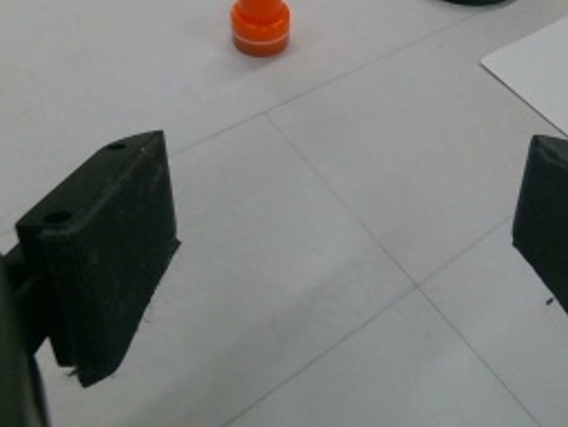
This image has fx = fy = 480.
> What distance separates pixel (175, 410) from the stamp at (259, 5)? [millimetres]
154 millimetres.
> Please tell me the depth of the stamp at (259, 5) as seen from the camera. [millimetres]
197 millimetres.
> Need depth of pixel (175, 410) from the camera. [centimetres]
13.3 centimetres.
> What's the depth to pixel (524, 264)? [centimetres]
15.9 centimetres.
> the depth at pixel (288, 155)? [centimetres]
18.2 centimetres.
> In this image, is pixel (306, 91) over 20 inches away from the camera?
Nope.
